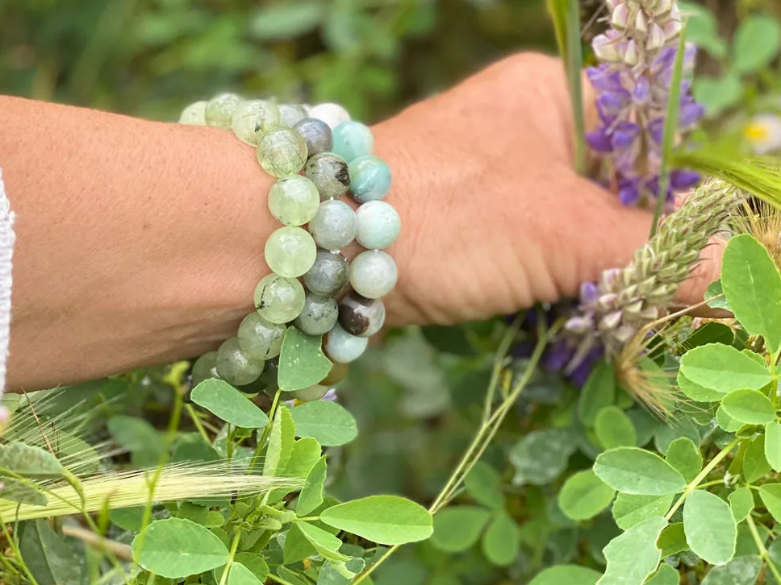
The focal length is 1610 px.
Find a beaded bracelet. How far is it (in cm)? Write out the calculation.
Location: (313, 251)
Opposite edges: (307, 399), (311, 109)
Span in the image = √((311 - 307)² + (399 - 109)²) = 290 px
Real span ≈ 7.0 cm
Depth = focal length · real span / span in the image = 1610 · 7.0 / 290 = 38.9 cm
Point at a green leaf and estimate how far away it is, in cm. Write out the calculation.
Location: (753, 289)
Opposite edges: (737, 235), (774, 349)
Span in the image = √((774 - 737)² + (349 - 235)²) = 120 px
Real span ≈ 2.5 cm
Depth = focal length · real span / span in the image = 1610 · 2.5 / 120 = 33.5 cm
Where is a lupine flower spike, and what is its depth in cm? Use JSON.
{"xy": [645, 41], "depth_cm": 38.8}
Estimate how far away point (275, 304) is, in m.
0.38
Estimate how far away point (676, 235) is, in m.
0.36
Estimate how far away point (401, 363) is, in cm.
49.3
